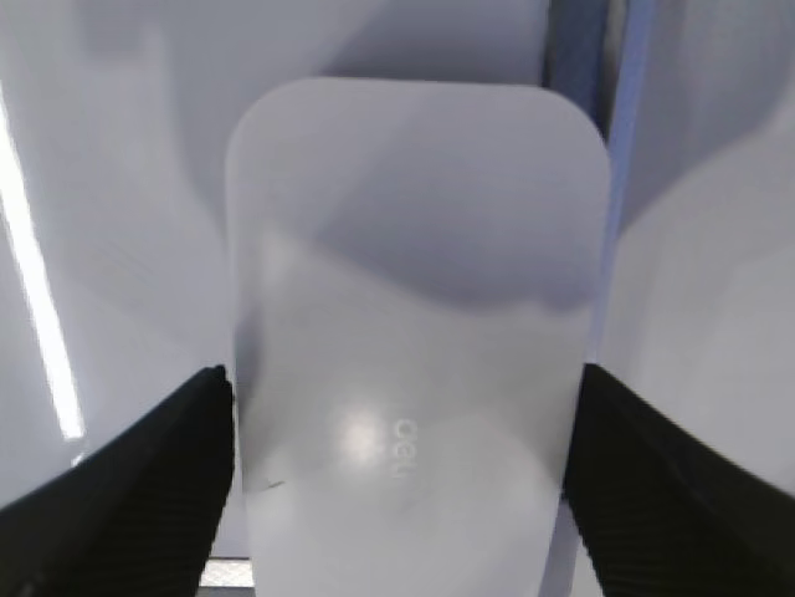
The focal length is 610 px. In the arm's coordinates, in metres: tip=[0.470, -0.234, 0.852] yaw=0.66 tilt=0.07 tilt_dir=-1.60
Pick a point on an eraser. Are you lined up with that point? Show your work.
Eraser: pixel (411, 323)
Where the gripper would land: (394, 403)
Error right in the picture ≈ 0.004 m
Error up in the picture ≈ 0.023 m
Picture right, in the arm's axes = (cos(yaw), sin(yaw)) = (cos(0.66), sin(0.66)) = (0.790, 0.613)
Picture up, in the arm's axes = (-sin(yaw), cos(yaw)) = (-0.613, 0.790)
Move = error right · picture right + error up · picture up = 0.004 · (0.790, 0.613) + 0.023 · (-0.613, 0.790) = (-0.011, 0.021) m
Target = tip + move = (0.470, -0.234) + (-0.011, 0.021) = (0.459, -0.213) m
Distance to move = √((-0.011)² + 0.021²) = 0.024 m
Lined up (within 0.02 m)? 0.024 ≥ 0.02, so no
